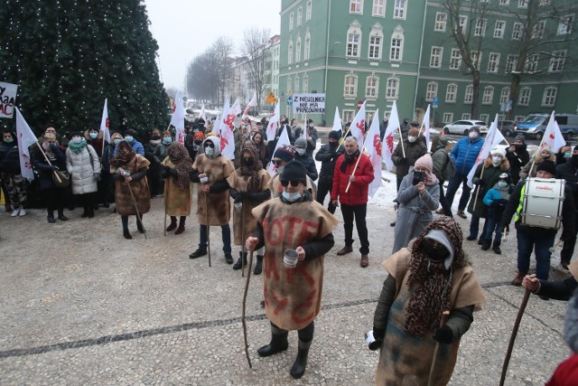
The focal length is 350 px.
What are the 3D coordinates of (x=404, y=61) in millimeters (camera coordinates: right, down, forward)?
(12079, -13737, 37125)

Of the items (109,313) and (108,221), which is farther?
(108,221)

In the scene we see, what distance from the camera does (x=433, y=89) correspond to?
133ft

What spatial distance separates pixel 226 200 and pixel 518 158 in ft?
21.1

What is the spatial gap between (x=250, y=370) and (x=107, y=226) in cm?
520

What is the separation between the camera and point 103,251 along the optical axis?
6.00 meters

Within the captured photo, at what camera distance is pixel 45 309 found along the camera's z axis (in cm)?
429

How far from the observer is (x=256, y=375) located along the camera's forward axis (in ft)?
10.7

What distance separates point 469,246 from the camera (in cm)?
660

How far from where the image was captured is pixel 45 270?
529cm

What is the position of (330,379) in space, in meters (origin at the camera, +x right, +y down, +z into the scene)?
(0.38, 1.71, 3.26)

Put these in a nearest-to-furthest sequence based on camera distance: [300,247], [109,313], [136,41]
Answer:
[300,247] < [109,313] < [136,41]

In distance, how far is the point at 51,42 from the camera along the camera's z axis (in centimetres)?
770

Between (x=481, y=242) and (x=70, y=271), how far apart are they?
275 inches

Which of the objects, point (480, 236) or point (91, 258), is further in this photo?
point (480, 236)

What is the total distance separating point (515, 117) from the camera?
41781 millimetres

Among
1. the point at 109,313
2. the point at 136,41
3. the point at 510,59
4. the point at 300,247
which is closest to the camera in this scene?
the point at 300,247

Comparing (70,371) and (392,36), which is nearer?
(70,371)

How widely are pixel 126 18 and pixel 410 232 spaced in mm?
8069

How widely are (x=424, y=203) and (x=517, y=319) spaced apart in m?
2.18

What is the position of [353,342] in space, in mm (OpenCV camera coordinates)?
(689, 1590, 3775)

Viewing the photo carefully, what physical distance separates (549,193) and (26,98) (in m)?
9.78

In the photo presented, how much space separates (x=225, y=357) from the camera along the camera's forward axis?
3500mm
